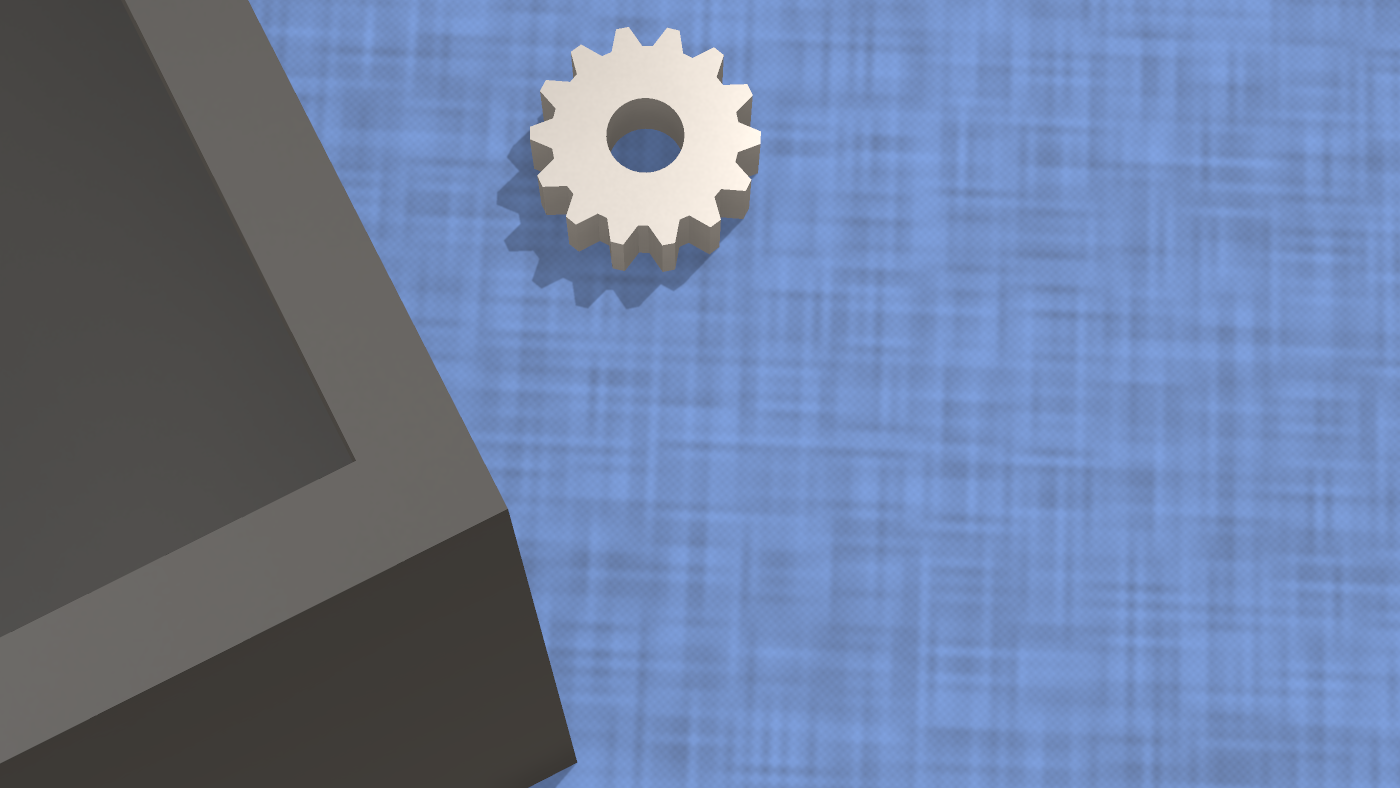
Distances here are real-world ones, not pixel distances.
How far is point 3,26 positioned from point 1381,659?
0.842 ft

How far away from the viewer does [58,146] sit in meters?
0.53

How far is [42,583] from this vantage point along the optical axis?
51.4 centimetres

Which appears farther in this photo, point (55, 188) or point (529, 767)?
point (55, 188)

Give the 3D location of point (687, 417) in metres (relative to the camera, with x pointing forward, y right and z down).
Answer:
(0.524, -0.002, 0.004)

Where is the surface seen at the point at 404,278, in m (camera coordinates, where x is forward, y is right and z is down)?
(0.529, -0.050, -0.020)

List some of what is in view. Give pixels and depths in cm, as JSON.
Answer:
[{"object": "gear", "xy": [628, 106], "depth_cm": 52.2}]

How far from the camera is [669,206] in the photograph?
0.52 meters

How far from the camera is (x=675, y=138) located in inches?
20.99

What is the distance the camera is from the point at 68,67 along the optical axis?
534 mm

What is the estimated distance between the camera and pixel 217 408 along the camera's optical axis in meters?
0.52

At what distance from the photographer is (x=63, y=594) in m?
0.51

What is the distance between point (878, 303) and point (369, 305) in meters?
0.24

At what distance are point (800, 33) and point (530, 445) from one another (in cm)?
8.6

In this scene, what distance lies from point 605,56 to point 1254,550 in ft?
0.45

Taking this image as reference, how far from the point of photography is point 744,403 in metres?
0.53

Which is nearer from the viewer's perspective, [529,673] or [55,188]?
[529,673]

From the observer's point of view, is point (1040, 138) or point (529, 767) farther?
point (1040, 138)
